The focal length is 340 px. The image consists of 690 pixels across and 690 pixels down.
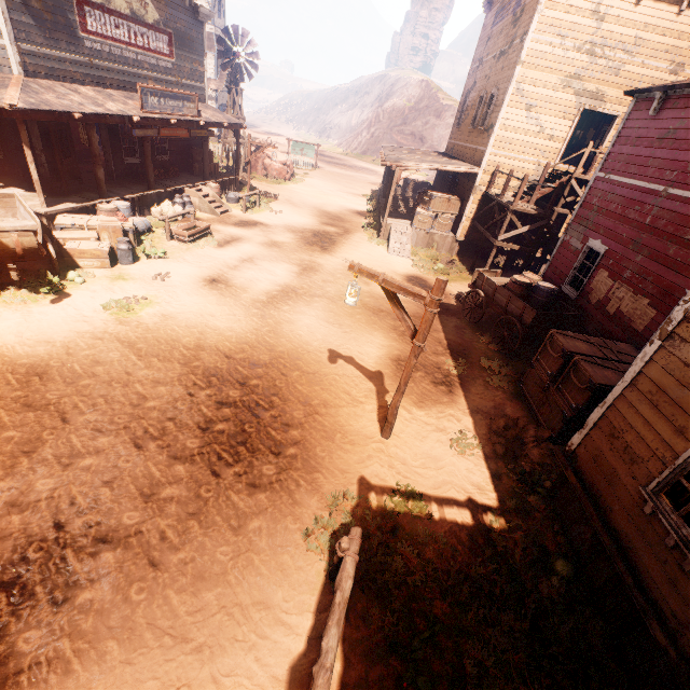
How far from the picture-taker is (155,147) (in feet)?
53.7

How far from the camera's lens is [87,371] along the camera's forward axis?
22.5ft

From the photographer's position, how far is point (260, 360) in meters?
8.13

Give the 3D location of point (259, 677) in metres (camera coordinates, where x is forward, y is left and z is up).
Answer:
(3.68, 0.91, -3.55)

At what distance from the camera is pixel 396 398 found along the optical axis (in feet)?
20.5

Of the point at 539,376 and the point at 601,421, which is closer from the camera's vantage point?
the point at 601,421

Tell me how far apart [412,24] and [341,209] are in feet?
268

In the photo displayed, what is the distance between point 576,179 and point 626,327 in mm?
9122

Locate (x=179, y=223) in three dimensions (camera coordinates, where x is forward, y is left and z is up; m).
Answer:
(14.87, 7.13, 5.23)

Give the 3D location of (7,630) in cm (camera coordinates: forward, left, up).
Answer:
(364, 356, -301)

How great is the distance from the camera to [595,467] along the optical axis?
5242mm

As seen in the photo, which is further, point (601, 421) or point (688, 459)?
point (601, 421)

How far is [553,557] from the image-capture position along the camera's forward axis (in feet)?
17.5

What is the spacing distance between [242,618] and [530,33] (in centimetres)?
1999

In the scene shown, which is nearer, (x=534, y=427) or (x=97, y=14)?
(x=534, y=427)

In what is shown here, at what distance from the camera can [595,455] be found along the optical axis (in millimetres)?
5273

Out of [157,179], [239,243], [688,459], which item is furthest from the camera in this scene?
[157,179]

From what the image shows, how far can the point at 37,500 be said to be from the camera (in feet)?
15.5

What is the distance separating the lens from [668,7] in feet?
42.2

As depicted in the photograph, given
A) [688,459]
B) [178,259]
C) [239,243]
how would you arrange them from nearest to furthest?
[688,459] < [178,259] < [239,243]

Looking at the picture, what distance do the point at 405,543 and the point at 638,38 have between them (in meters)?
20.0

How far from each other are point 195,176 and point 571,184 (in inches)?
710

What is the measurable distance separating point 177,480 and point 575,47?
19973 mm
